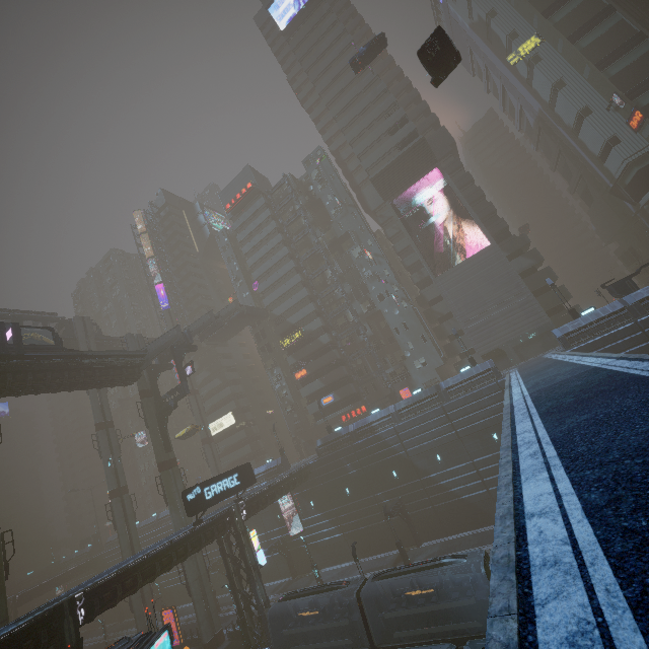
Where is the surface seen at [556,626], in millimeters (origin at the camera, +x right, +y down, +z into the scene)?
(1877, 2444, 2629)

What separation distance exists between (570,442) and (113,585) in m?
27.9

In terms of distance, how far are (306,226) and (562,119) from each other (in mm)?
44340

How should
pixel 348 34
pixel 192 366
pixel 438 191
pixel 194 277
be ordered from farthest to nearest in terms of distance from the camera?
1. pixel 194 277
2. pixel 438 191
3. pixel 348 34
4. pixel 192 366

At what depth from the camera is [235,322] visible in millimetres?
58344

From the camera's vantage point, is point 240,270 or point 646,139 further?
point 240,270

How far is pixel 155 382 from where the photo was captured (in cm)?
4141

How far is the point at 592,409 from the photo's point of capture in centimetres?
792

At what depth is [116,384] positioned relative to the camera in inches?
1371

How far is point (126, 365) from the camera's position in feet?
113

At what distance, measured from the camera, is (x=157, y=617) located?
51.6 metres

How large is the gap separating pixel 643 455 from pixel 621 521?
70.8 inches

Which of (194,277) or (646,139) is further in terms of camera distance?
(194,277)

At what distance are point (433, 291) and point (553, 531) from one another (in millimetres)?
48471

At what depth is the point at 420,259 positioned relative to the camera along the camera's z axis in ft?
157

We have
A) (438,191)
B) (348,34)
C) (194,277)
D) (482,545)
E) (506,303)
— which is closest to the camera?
(482,545)

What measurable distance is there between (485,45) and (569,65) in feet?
64.1

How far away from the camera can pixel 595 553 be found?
10.5ft

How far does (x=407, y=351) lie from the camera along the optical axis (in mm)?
49406

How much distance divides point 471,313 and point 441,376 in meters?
10.5

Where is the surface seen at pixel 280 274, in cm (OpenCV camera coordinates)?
(-798, -908, 5869)

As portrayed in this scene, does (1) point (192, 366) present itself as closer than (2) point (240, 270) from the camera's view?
Yes

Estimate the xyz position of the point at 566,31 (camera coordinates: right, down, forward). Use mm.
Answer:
(34261, -41444, 45969)
